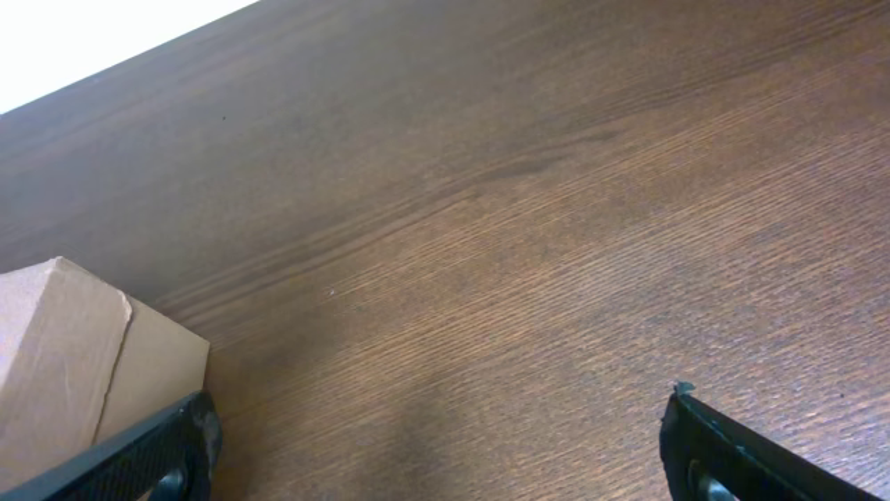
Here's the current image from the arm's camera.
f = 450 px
(1) Is the fingertip distance to the box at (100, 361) shorter than 86 millimeters? Answer yes or no.
Solution: No
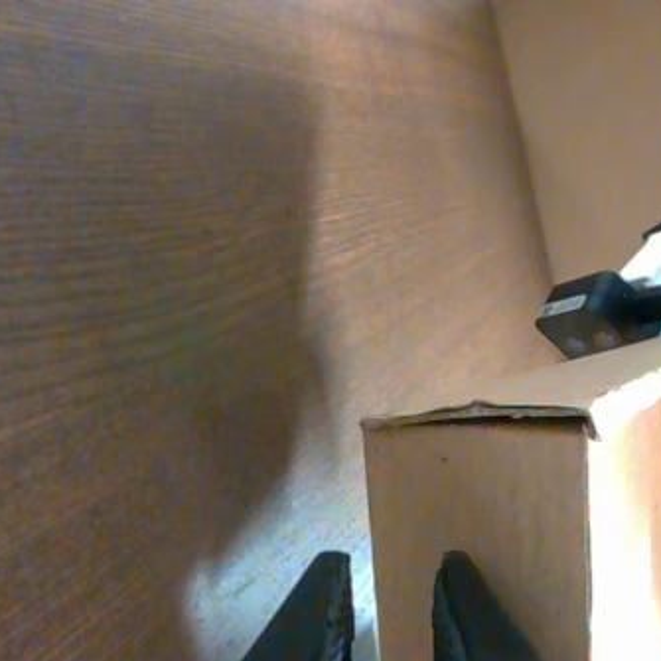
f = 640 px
(2) Is the fingertip distance to the box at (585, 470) shorter than 70 millimeters? Answer yes or no.
Solution: Yes
